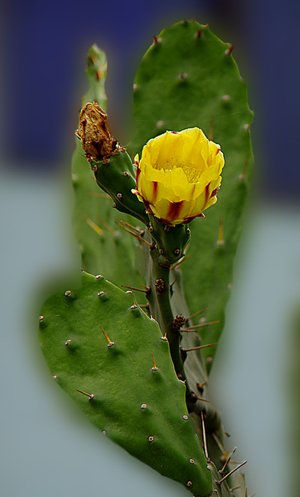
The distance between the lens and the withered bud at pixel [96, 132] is 22.7 inches.
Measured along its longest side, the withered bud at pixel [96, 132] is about 1.6 inches.
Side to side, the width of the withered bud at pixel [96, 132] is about 0.9 inches.
